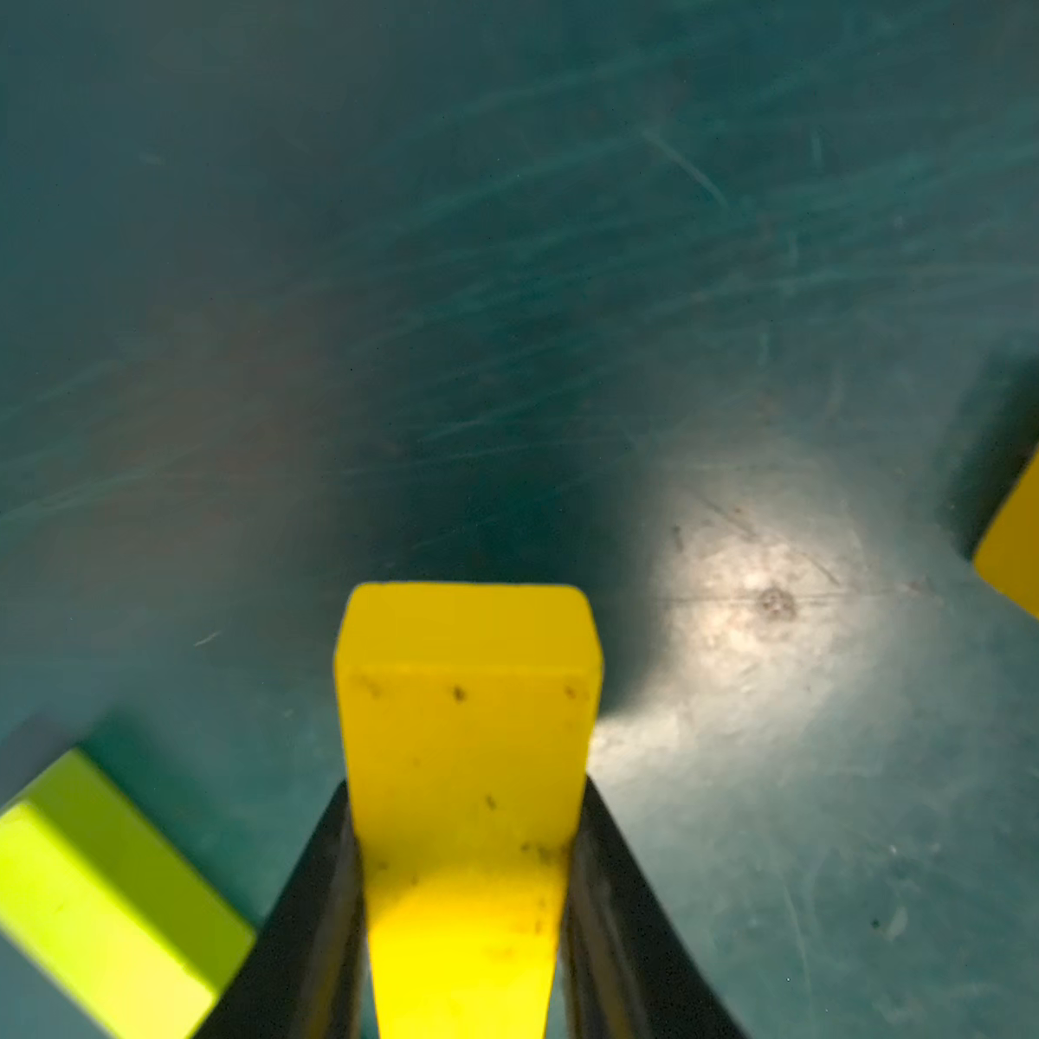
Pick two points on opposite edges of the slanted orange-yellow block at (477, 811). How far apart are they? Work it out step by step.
Physical size ≈ 2.9 cm
Edge pixels: (351, 811), (579, 811)
Apparent size = 579 − 351 = 228 px
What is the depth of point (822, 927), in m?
0.11
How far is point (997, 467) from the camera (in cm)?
8.1
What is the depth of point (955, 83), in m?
0.07
